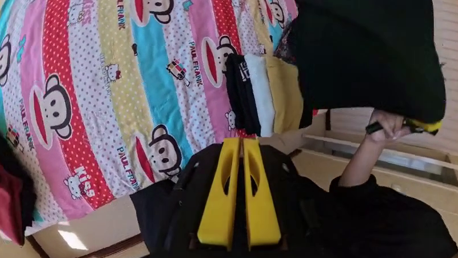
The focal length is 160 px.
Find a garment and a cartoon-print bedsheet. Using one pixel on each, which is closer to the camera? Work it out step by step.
Garment: at (282, 77), depth ≈ 51.5 cm
Cartoon-print bedsheet: at (141, 46), depth ≈ 34.8 cm
Comparison: 34.8 < 51.5
Closer to the camera: cartoon-print bedsheet
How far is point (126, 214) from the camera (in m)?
0.815
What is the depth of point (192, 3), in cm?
39.9
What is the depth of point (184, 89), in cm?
46.0
